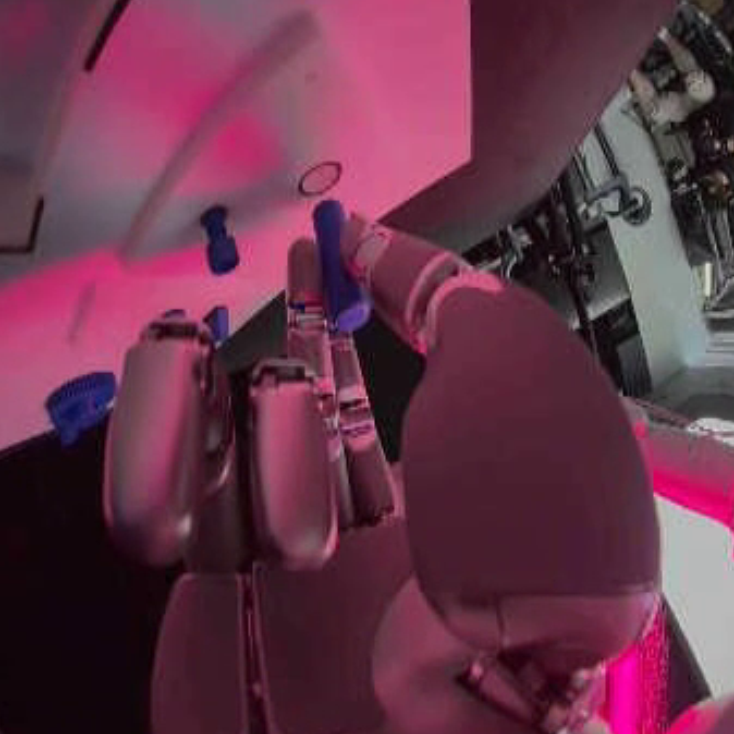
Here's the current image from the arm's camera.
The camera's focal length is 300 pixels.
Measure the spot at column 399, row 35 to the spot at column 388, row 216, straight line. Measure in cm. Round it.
Around 15 cm.
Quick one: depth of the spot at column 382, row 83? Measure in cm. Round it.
10 cm or so.
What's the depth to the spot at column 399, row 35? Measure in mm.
The spot at column 399, row 35 sits about 77 mm away.
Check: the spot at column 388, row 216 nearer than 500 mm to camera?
yes
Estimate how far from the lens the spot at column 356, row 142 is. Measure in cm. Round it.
Maybe 12 cm.
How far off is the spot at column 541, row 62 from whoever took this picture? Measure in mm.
I'd estimate 110 mm.
